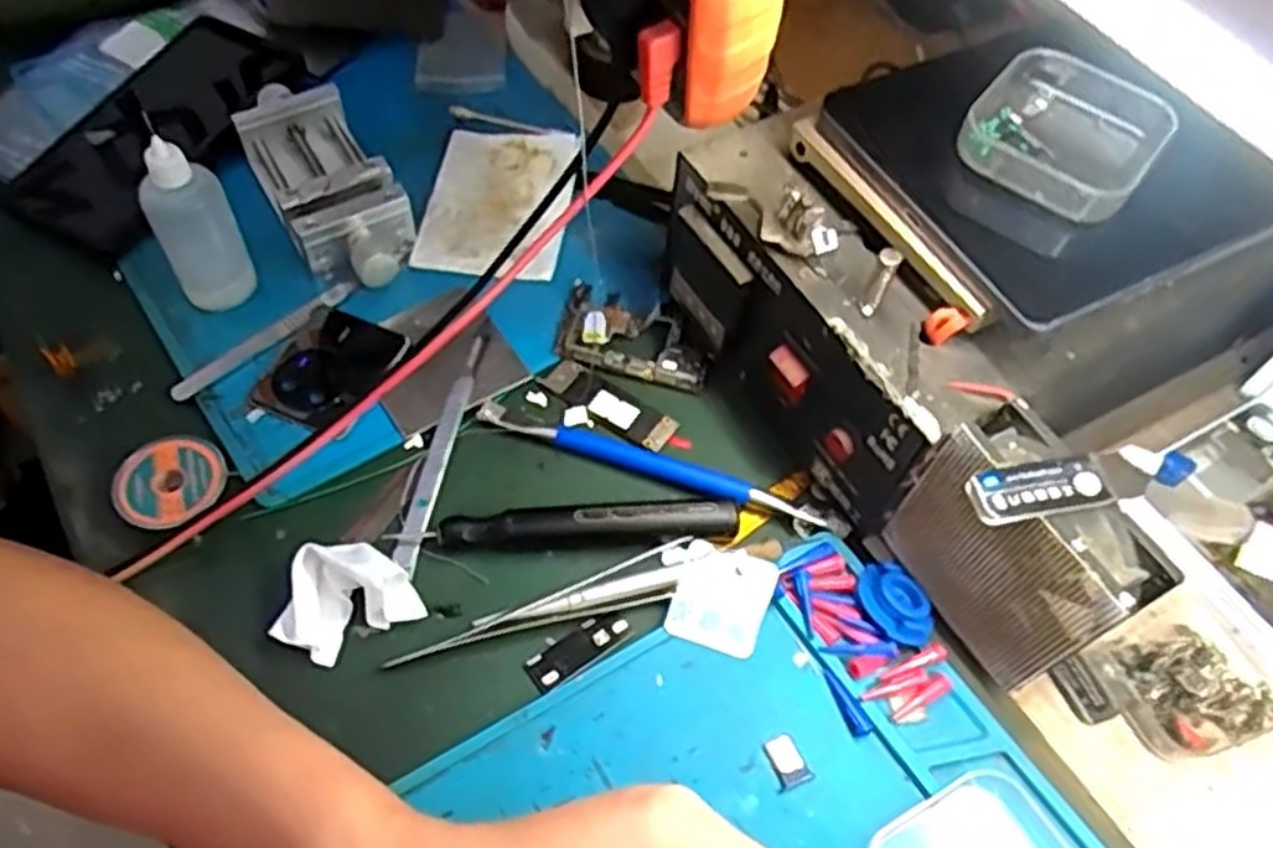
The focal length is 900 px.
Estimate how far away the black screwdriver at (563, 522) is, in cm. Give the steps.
Edges: (428, 533), (739, 517)
Physical size across the view ≈ 12.9 cm
Size in the image = √((739 - 428)² + (533 - 517)²) = 311 px
Depth = focal length × physical size / size in the image = 900 × 12.9 / 311 = 37.3 cm
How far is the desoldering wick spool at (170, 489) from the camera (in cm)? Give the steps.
Edges: (111, 483), (227, 483)
Physical size across the view ≈ 4.9 cm
Size in the image = 227 - 111 = 116 px
Depth = focal length × physical size / size in the image = 900 × 4.9 / 116 = 38.0 cm
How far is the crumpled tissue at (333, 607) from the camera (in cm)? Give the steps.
Edges: (279, 615), (428, 615)
Physical size across the view ≈ 5.9 cm
Size in the image = 428 - 279 = 149 px
Depth = focal length × physical size / size in the image = 900 × 5.9 / 149 = 35.6 cm
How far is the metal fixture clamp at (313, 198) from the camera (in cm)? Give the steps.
Edges: (266, 85), (388, 284)
Physical size across the view ≈ 11.8 cm
Size in the image = √((388 - 266)² + (284 - 85)²) = 233 px
Depth = focal length × physical size / size in the image = 900 × 11.8 / 233 = 45.6 cm
